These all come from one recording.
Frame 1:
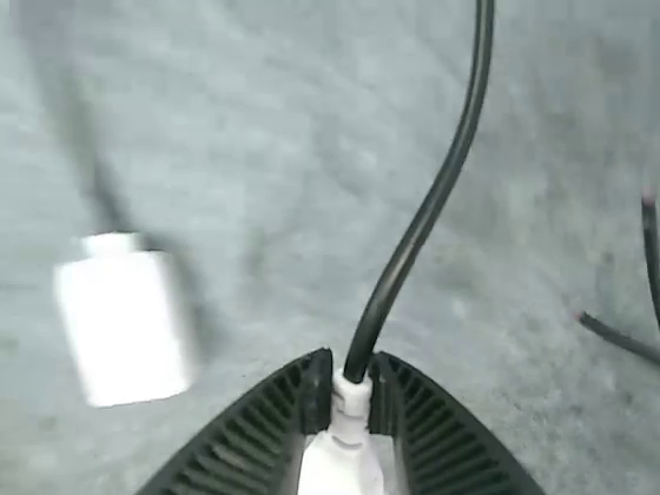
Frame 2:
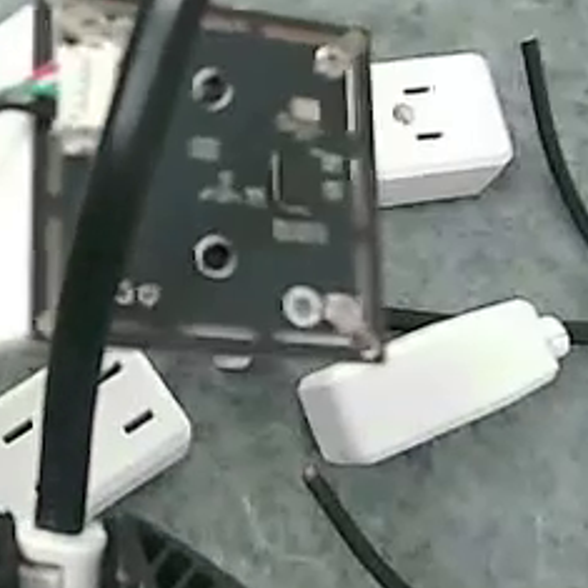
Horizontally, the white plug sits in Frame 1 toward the left.
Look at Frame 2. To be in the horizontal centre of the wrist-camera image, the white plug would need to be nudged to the left.
